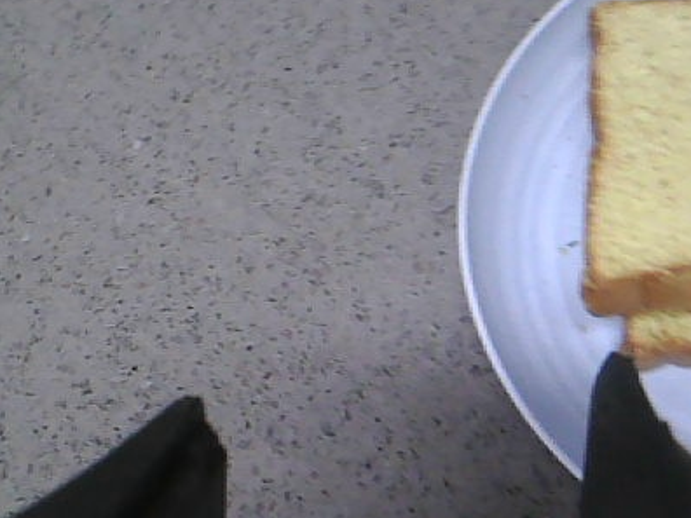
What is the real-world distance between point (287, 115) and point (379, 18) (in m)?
0.057

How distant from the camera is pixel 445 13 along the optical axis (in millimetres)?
356

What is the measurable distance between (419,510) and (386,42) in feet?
0.621

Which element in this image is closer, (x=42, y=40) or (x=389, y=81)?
(x=389, y=81)

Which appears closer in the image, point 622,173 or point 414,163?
point 622,173

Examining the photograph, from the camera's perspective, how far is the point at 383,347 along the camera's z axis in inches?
12.24

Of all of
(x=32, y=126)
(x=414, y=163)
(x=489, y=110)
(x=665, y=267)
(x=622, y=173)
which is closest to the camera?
(x=665, y=267)

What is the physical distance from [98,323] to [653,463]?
0.940 feet

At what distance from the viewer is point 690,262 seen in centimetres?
22.5

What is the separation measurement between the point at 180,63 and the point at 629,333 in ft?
0.751

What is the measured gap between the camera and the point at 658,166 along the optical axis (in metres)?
0.245

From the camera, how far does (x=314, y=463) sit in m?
0.303

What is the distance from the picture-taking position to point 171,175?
0.364 metres

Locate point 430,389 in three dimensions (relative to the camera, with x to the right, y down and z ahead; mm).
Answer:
(30, 46, 301)

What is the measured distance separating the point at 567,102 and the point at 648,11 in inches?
1.79

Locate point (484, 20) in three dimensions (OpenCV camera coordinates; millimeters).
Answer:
(57, -98, 349)

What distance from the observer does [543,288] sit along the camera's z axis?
0.959ft

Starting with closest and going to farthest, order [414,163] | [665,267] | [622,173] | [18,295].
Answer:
[665,267] < [622,173] < [414,163] < [18,295]

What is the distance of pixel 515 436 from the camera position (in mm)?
286

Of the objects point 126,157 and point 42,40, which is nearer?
point 126,157

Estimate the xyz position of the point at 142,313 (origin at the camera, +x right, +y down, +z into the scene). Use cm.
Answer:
(-7.9, 2.1, 34.5)

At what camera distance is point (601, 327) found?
284 mm

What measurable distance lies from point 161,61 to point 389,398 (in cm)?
18.7
